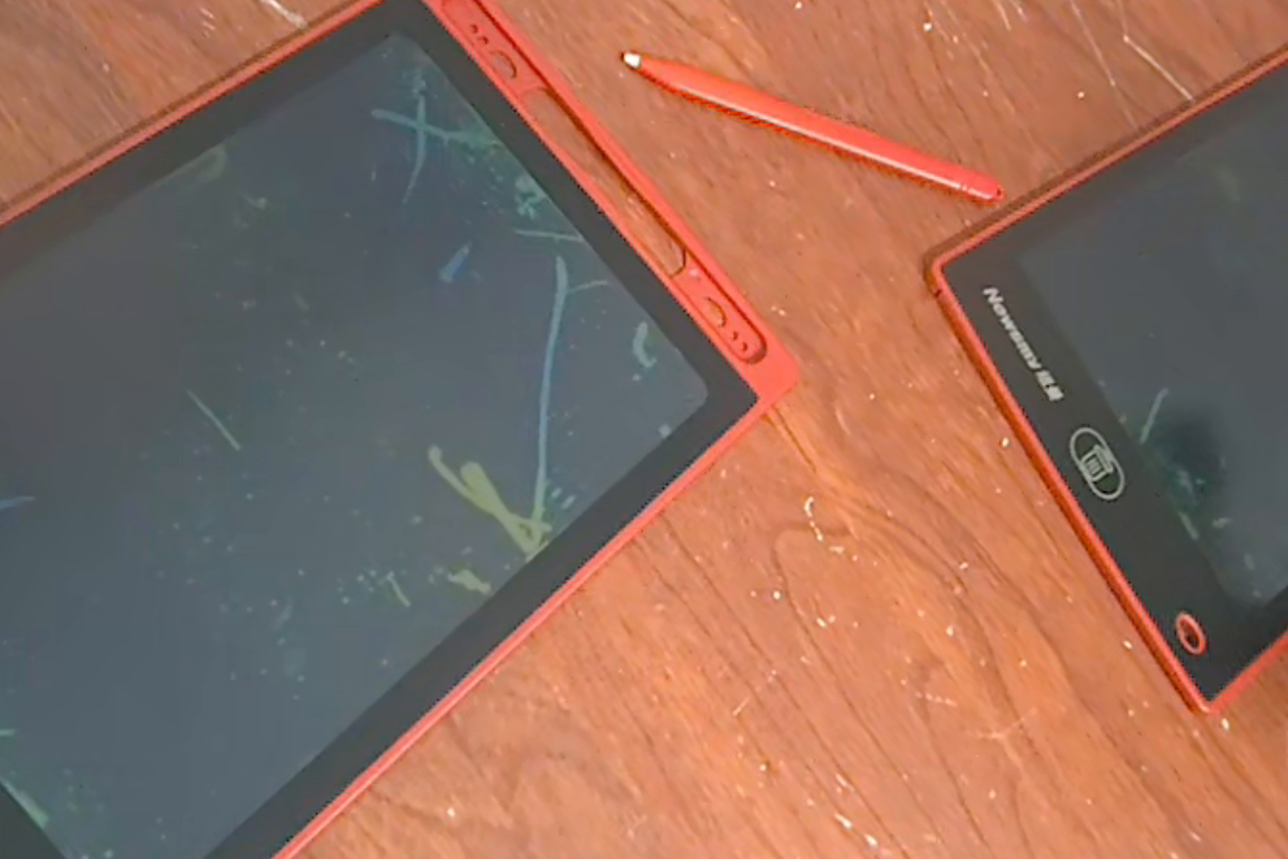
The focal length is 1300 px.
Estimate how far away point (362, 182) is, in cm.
31.9
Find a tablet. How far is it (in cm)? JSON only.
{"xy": [68, 563], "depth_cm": 27.4}
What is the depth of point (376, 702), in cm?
28.7
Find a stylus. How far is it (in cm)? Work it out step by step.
Pixel: (684, 81)
Edge pixels: (625, 59), (1004, 194)
Size in pixels = √((1004 - 625)² + (194 - 59)²) = 402 px
True size ≈ 11.5 cm
Distance = focal length × true size / size in pixels = 1300 × 11.5 / 402 = 37.2 cm
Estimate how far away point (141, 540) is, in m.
0.280
